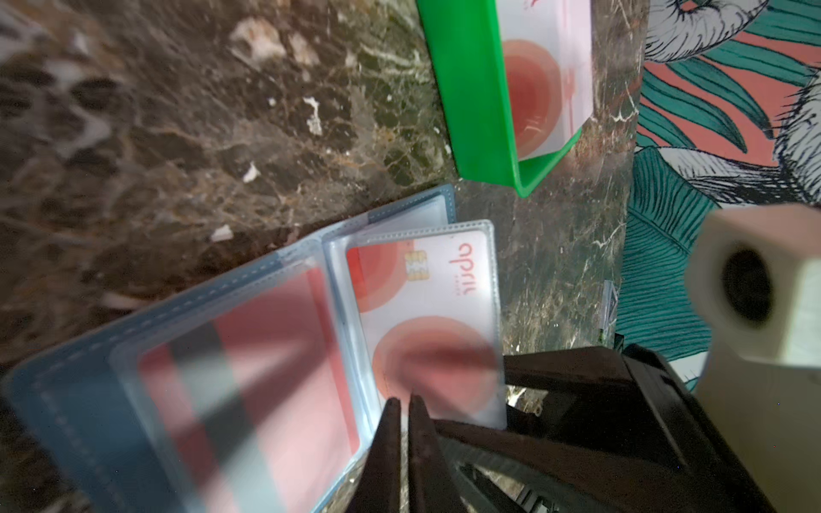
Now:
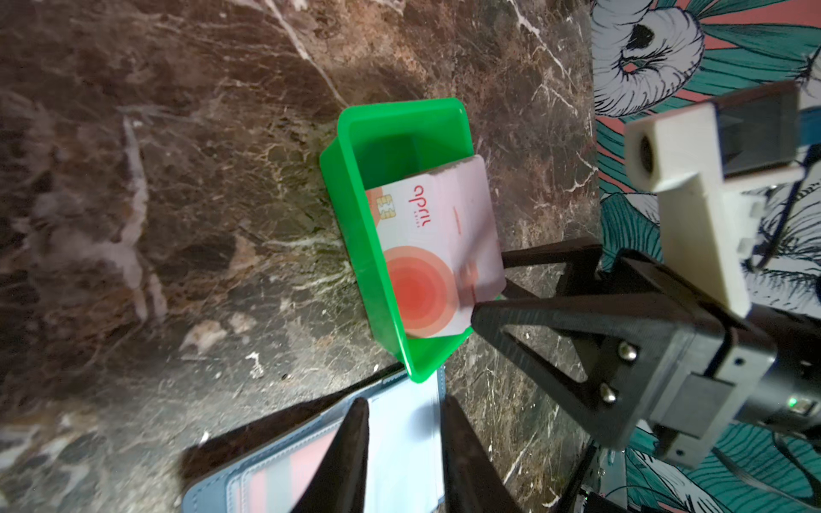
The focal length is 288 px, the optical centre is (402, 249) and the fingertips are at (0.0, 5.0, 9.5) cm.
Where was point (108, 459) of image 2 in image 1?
[134, 131]
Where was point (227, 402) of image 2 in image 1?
[280, 143]
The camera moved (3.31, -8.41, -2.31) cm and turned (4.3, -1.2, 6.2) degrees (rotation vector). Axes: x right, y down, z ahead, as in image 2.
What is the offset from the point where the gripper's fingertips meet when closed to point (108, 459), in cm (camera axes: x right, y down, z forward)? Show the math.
Match in image 1: (134, 131)
Lens distortion: small
Corrected for the turn = (134, 131) rotated by (-4.3, 1.2, -6.2) degrees = (142, 185)
Disparity in y = 185 - 459 = -274 px
Pixels from centre = 185 - 249 = -64 px
Depth = (focal length · move down - pixels from centre · move ahead) / disparity = (288 · (-8.41) - (-64) · (-2.31)) / (-274) = (-2422.08 - 147.84) / (-274) = -2569.92 / (-274) = 9.4 cm
Right of the camera ≈ -9.6 cm
Down from the camera ≈ 6.5 cm
From the fingertips = (right, down, depth) - fingertips = (-9.6, 6.5, 9.4) - (0.0, 5.0, 9.5) = (-9.6, 1.5, -0.1) cm
If I closed now, would that point be between the fingertips? no
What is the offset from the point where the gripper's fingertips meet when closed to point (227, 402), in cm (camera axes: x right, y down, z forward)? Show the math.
Match in image 1: (280, 143)
Lens distortion: small
Corrected for the turn = (280, 143) rotated by (-4.3, 1.2, -6.2) degrees = (280, 181)
Disparity in y = 181 - 402 = -221 px
Pixels from centre = 181 - 249 = -68 px
Depth = (focal length · move down - pixels from centre · move ahead) / disparity = (288 · (-8.41) - (-68) · (-2.31)) / (-221) = (-2422.08 - 157.08) / (-221) = -2579.16 / (-221) = 11.7 cm
Right of the camera ≈ -7.1 cm
Down from the camera ≈ 5.8 cm
From the fingertips = (right, down, depth) - fingertips = (-7.1, 5.8, 11.7) - (0.0, 5.0, 9.5) = (-7.1, 0.8, 2.2) cm
If I closed now, would that point be between the fingertips? no
